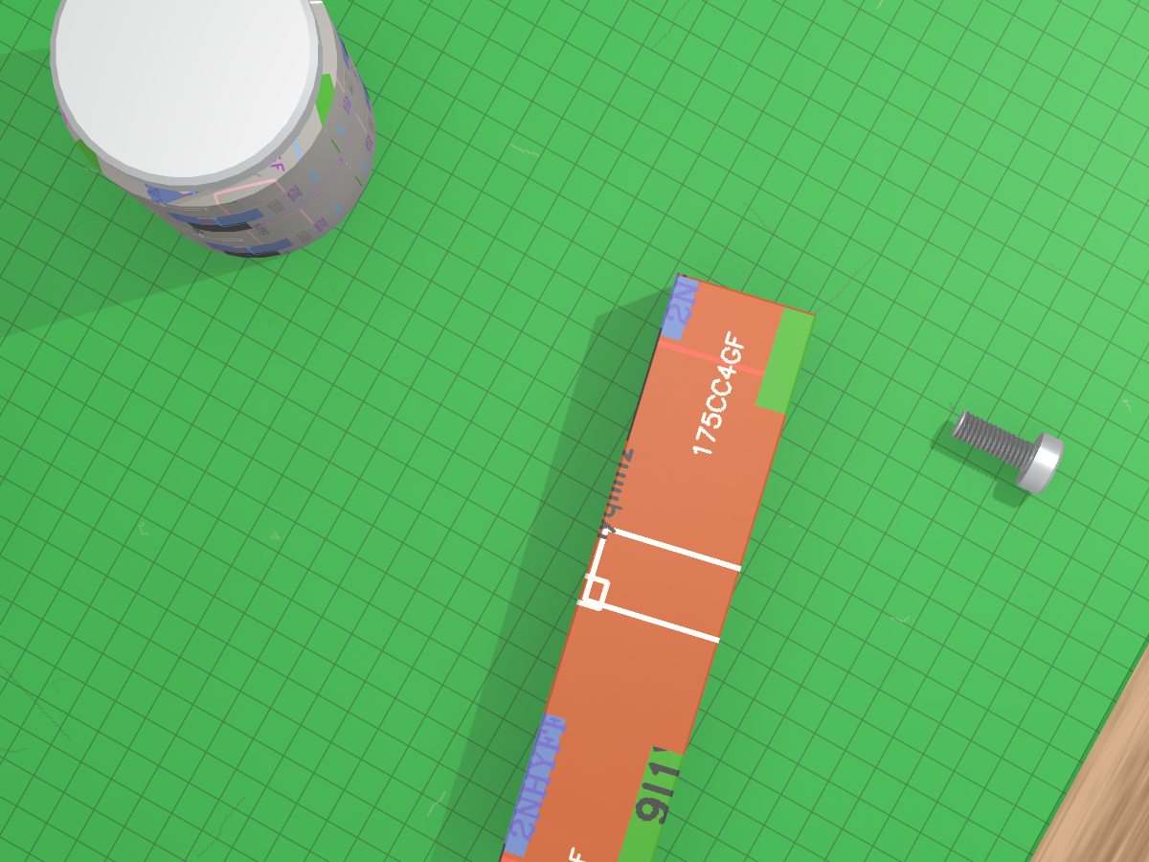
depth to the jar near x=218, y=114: 26.0 in.
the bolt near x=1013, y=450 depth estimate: 30.9 in.
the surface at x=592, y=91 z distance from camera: 31.7 in.
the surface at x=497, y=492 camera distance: 31.4 in.
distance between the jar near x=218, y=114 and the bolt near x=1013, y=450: 11.1 in.
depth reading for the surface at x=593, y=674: 29.8 in.
